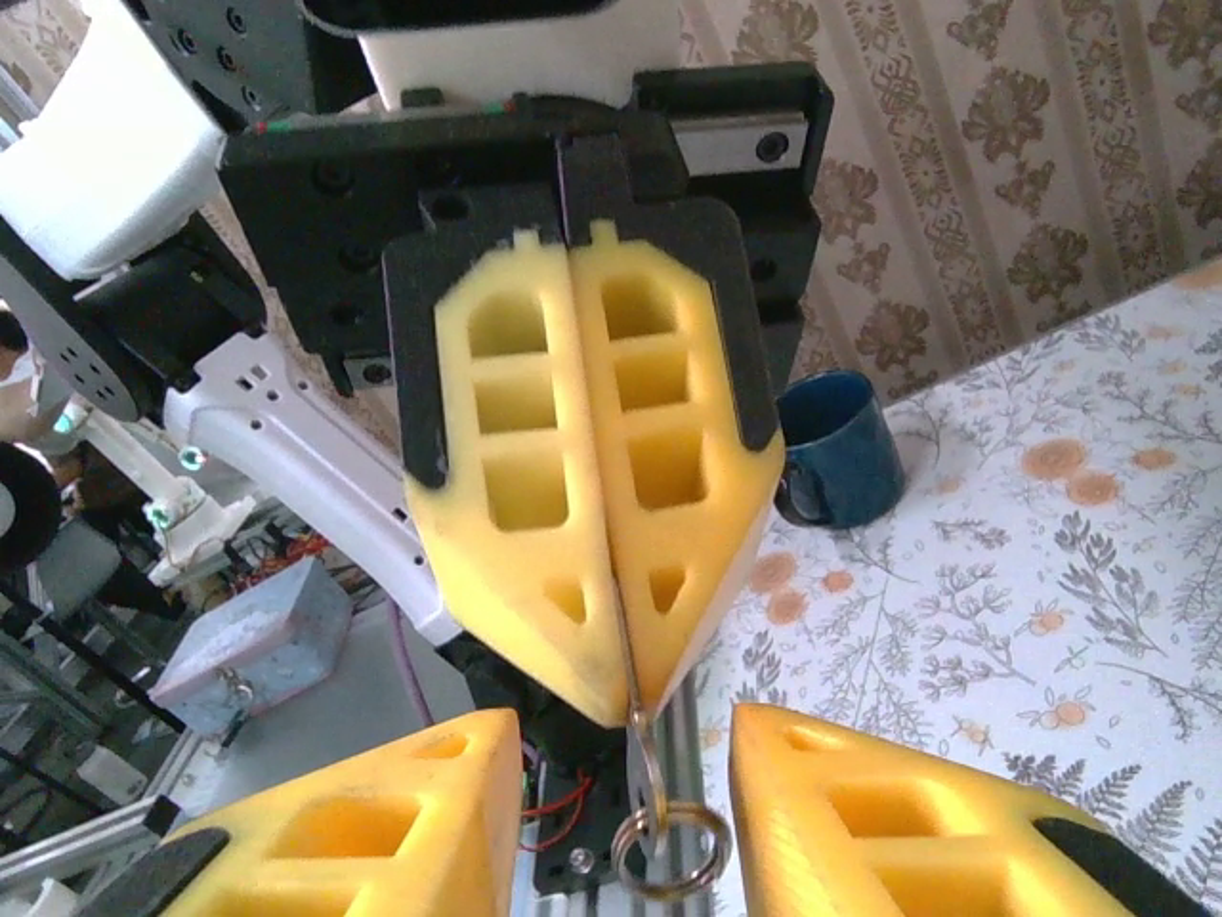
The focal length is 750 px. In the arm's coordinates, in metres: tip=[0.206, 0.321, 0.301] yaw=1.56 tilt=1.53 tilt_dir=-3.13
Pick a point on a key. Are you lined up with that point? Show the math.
Key: pixel (625, 633)
Spot straight below the gripper: (626, 742)
Error right in the image ≈ 0.006 m
Error up in the image ≈ 0.006 m
Image right, in the arm's axes = (cos(yaw), sin(yaw)) = (cos(1.56), sin(1.56)) = (0.011, 1.000)
Image up, in the arm's axes = (-sin(yaw), cos(yaw)) = (-1.000, 0.011)
Move = error right * image right + error up * image up = 0.006 * (0.011, 1.000) + 0.006 * (-1.000, 0.011) = (-0.006, 0.006) m
Target = tip + move = (0.206, 0.321) + (-0.006, 0.006) = (0.200, 0.327) m
Distance to move = sqrt((-0.006)^2 + 0.006^2) = 0.008 m
Lined up (within 0.02 m)? 0.008 < 0.02, so yes
